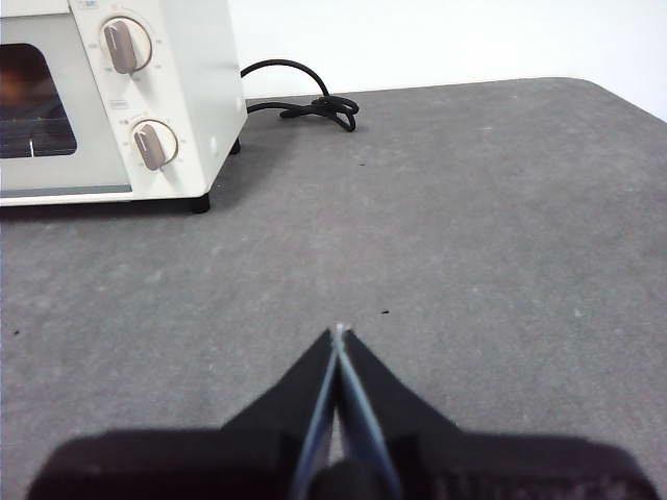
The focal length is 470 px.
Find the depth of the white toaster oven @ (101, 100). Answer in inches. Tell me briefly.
The white toaster oven @ (101, 100) appears at a camera distance of 14 inches.
